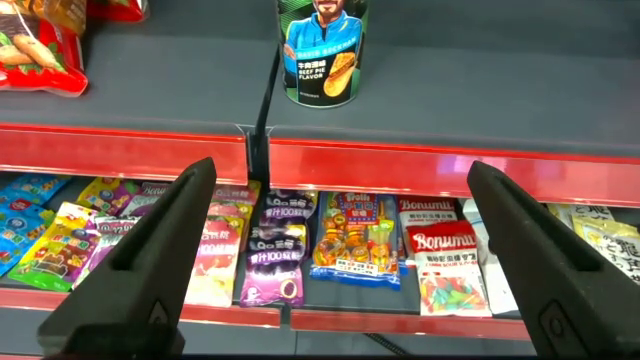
<question>Find the real distance, not the image one, between the red snack bag near column 443, row 241 and the green can near column 323, row 24.
A: 49.7 cm
B: 30.6 cm</question>
<answer>A</answer>
<question>Figure out whether the red snack bag near column 443, row 241 or the green can near column 323, row 24 is nearer the camera.
A: the red snack bag
B: the green can</question>
<answer>B</answer>
<question>How wide does the red snack bag near column 443, row 241 measure?
A: 5.5 cm
B: 11.0 cm</question>
<answer>B</answer>
<question>Give an estimate of the overall length of the red snack bag near column 443, row 241.
A: 2.5 cm
B: 16.2 cm
C: 8.7 cm
D: 4.7 cm</question>
<answer>B</answer>
<question>Estimate how far from the lens the red edge strip near column 310, row 320 is.
A: 57.0 cm
B: 34.9 cm</question>
<answer>A</answer>
